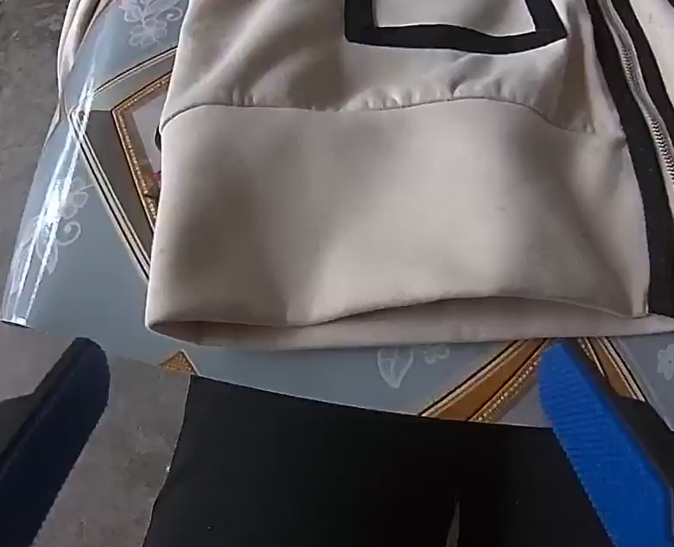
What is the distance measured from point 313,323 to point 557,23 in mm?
188

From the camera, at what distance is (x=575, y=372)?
0.328ft

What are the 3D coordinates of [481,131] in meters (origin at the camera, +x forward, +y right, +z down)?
(0.188, 0.055, -0.052)

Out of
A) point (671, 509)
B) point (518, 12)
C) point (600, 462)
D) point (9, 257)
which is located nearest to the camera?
point (671, 509)

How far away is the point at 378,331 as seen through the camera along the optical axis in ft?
0.574

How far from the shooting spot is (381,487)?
22.1 cm

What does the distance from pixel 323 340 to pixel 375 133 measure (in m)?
0.079

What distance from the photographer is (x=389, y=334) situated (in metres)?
0.175

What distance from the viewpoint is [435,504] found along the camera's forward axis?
23.8 cm

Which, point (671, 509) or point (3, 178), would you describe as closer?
point (671, 509)

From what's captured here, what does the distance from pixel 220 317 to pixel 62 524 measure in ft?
1.781

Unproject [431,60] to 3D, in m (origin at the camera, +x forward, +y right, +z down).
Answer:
(0.212, 0.041, -0.091)

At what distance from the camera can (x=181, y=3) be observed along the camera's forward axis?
0.239 m

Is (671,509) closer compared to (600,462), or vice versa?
(671,509)

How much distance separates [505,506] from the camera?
0.257 metres

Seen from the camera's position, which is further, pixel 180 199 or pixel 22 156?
pixel 22 156

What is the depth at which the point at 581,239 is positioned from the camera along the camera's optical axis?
17.7cm

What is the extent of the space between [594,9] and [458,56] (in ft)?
0.336

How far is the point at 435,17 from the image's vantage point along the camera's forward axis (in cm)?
22.4

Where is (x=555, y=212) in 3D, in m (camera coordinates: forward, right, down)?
(0.177, 0.078, -0.020)

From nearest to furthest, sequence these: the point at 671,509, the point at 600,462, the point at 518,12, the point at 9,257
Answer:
the point at 671,509 < the point at 600,462 < the point at 518,12 < the point at 9,257

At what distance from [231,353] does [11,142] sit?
2.475 feet

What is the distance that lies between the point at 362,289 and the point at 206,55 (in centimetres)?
12.1
